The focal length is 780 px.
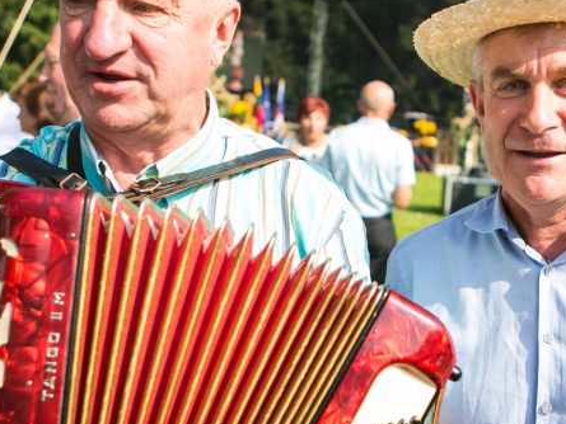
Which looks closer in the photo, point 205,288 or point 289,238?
point 205,288

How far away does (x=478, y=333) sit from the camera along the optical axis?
5.78ft

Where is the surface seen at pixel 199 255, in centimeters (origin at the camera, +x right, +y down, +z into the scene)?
(-14, 7, 136)

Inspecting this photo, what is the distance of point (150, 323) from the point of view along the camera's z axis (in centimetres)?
135

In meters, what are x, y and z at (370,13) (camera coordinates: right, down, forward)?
(4.26, -9.67, 37.51)

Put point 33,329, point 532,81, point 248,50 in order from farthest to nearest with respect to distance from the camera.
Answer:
1. point 248,50
2. point 532,81
3. point 33,329

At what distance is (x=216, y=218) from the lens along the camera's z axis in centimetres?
186

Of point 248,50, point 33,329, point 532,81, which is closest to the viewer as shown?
point 33,329

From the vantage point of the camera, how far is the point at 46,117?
16.0 ft

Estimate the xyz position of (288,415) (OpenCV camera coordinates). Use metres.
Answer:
(0.01, 0.35, 1.36)

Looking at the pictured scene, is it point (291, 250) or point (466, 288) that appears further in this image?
point (466, 288)

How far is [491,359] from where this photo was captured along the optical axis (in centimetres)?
173

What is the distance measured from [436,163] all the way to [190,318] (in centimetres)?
2422

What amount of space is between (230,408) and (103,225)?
1.23ft

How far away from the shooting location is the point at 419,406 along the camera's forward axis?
4.52ft

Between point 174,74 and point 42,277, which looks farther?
point 174,74

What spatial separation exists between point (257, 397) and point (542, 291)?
2.40 feet

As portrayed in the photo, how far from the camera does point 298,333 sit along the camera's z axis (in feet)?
4.48

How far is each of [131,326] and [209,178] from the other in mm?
565

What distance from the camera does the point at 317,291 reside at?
54.2 inches

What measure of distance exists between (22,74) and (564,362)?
992 inches

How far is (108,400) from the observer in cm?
134

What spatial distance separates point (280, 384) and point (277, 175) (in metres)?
0.67
